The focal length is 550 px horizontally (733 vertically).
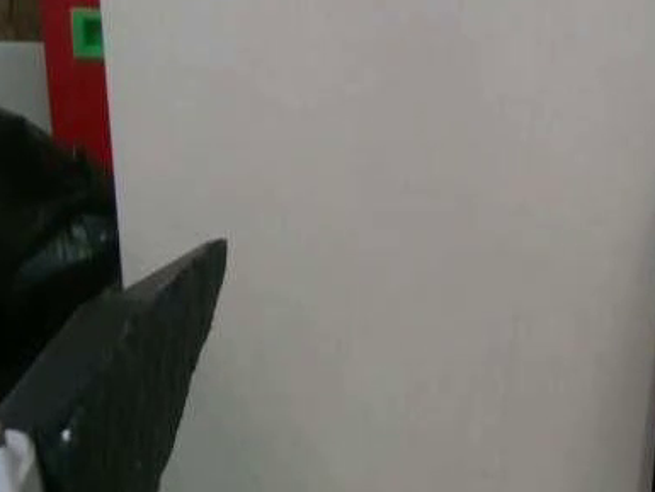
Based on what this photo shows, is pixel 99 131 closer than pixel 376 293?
No

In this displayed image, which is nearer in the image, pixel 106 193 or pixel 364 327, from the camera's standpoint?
pixel 364 327

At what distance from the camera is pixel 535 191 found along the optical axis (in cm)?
40.4

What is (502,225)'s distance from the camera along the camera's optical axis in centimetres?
41.5

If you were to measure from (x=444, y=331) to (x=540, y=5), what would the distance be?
199 mm

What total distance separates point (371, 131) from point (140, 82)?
0.191m

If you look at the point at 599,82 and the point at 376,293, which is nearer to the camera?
the point at 599,82

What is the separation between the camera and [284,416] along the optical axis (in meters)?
0.493

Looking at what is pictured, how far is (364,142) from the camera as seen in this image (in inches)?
16.93

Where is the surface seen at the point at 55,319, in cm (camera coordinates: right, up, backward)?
(-24.1, -5.0, -52.9)

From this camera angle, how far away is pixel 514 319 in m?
0.425

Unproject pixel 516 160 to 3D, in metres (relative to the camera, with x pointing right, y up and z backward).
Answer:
(0.143, 0.048, -0.403)

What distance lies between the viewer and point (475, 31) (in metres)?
0.394

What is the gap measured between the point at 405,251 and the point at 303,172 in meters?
0.094

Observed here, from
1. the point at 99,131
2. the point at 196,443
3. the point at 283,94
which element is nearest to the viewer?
the point at 283,94

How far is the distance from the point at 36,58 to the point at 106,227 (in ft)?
0.893

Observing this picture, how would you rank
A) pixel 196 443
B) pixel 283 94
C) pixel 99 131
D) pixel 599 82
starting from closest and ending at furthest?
pixel 599 82 → pixel 283 94 → pixel 196 443 → pixel 99 131

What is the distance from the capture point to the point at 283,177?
45.3 cm

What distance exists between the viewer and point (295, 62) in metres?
0.433

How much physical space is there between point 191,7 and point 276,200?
12.8 centimetres

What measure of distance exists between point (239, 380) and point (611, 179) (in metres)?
0.332

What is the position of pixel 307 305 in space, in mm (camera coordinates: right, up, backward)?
(-15, -37, -468)

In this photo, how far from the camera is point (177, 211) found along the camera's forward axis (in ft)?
1.579
